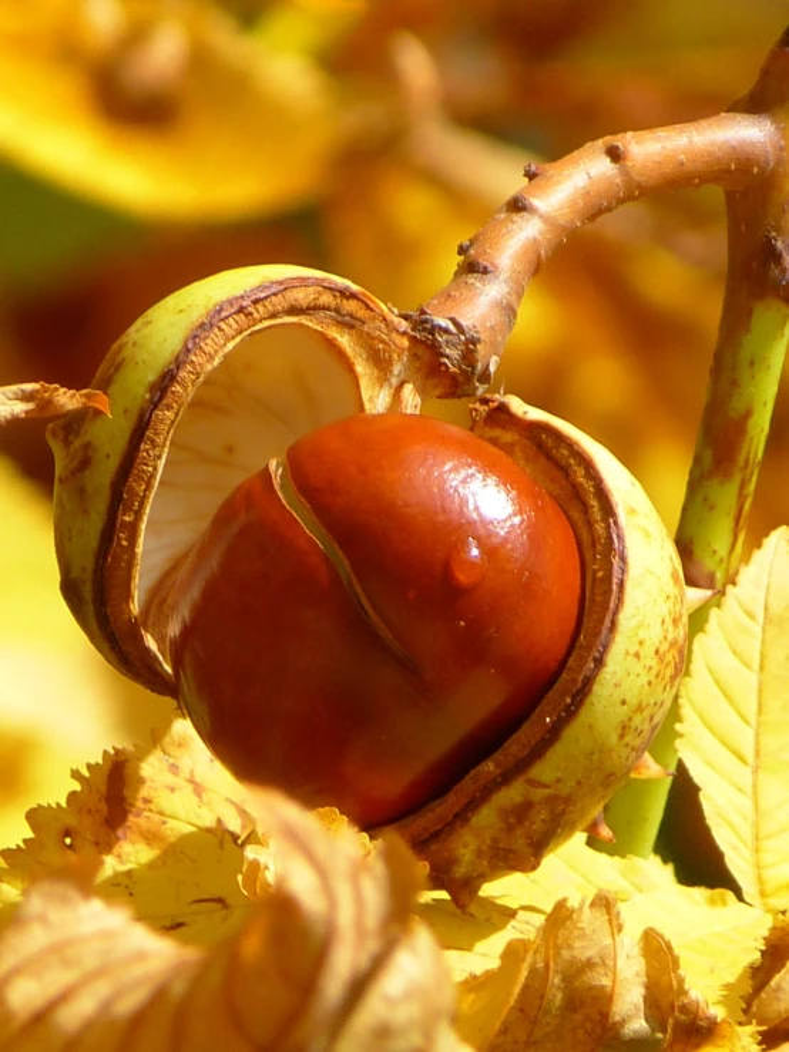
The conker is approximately 1.4 in in width.
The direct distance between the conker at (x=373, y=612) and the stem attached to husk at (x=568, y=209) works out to 1.6 in.
